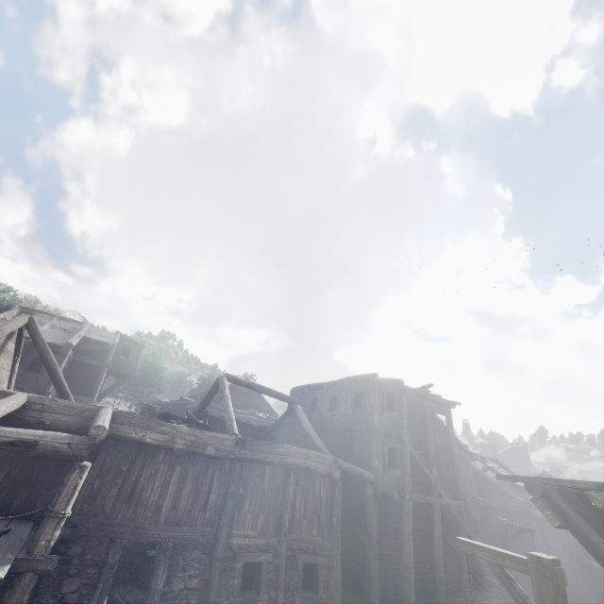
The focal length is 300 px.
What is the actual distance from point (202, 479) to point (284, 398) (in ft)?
25.7

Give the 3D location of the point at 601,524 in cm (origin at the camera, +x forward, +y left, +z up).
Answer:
(582, -577, -428)

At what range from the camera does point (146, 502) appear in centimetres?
950

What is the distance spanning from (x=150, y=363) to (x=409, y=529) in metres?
39.6

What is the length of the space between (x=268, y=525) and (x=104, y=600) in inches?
200

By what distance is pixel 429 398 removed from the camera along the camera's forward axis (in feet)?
61.3

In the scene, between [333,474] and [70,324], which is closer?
[333,474]

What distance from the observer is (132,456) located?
9742 millimetres

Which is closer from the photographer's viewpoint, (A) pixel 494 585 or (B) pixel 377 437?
(B) pixel 377 437

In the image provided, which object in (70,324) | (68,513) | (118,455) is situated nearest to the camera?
(68,513)

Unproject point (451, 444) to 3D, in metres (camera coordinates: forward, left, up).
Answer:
(18.84, -9.33, -8.92)

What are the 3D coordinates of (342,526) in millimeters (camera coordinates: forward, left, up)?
(17766, -2359, -13185)

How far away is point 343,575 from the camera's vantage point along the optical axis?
15555 millimetres

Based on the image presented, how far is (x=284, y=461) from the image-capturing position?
12.2 metres

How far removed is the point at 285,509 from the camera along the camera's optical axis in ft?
37.9

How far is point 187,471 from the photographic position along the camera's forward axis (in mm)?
10398

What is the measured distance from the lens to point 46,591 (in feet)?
25.6

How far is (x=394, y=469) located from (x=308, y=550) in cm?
622

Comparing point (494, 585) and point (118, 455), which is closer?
point (118, 455)

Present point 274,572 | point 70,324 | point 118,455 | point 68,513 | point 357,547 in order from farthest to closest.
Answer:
1. point 70,324
2. point 357,547
3. point 274,572
4. point 118,455
5. point 68,513

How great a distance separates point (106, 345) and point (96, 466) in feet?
57.8

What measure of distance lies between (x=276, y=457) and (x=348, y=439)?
247 inches

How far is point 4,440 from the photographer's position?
266 inches
